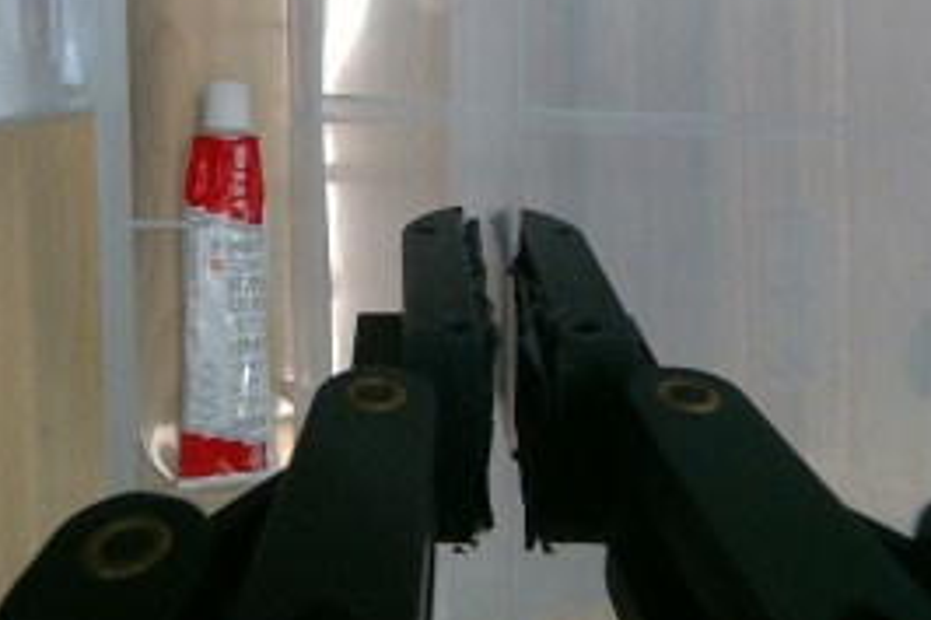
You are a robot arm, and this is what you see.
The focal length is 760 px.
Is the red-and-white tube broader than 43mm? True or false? False.
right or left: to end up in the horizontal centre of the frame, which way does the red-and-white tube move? Right.
